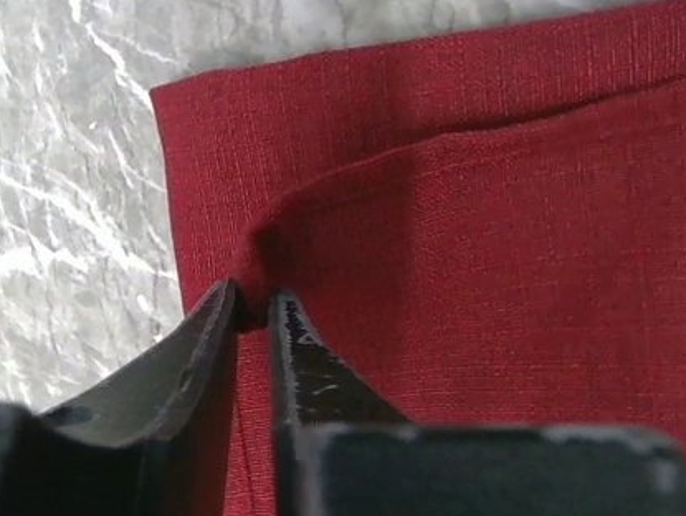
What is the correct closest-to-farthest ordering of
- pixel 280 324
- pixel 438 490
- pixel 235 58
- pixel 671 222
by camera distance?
pixel 438 490 → pixel 280 324 → pixel 671 222 → pixel 235 58

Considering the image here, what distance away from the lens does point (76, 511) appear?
0.048 meters

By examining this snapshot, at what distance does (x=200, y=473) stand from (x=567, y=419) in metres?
0.101

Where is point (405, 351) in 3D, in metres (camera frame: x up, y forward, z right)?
(-0.024, 0.168, 0.016)

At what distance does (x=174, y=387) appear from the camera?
0.086 m

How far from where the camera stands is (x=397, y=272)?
166 millimetres

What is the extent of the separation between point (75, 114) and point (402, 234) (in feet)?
0.353

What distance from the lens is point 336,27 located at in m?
0.168

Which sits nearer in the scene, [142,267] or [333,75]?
[333,75]

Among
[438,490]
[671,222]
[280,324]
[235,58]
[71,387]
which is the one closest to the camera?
[438,490]

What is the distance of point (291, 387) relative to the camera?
0.290 ft

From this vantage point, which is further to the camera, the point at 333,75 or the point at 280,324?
the point at 333,75

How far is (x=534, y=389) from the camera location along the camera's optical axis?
16.3 cm

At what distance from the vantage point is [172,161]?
6.87 inches

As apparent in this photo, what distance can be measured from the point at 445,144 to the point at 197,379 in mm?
90

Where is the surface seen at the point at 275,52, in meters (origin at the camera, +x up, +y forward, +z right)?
(0.056, 0.173, -0.019)

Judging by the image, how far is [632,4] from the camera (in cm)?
14.1

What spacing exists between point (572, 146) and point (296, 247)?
7.0 cm

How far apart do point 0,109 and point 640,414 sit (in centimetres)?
20.2

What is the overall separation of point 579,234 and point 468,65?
4.6 centimetres

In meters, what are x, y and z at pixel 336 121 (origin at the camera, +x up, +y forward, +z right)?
(0.034, 0.160, -0.002)

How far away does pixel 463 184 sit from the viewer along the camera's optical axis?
15.8cm

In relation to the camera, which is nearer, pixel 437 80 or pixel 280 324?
pixel 280 324
